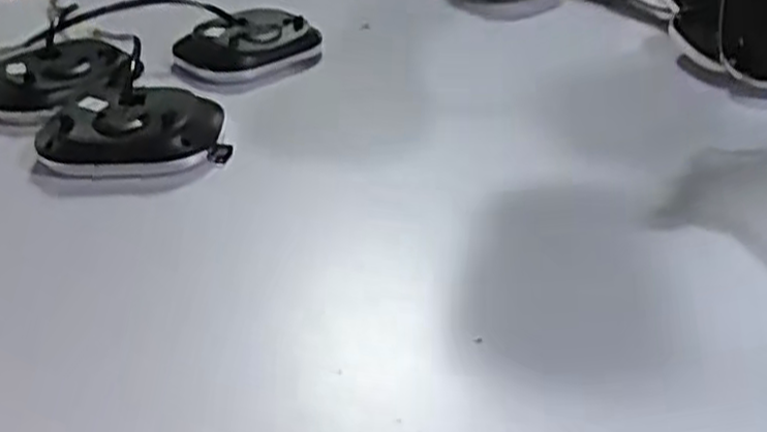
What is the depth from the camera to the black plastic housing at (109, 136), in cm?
65.4
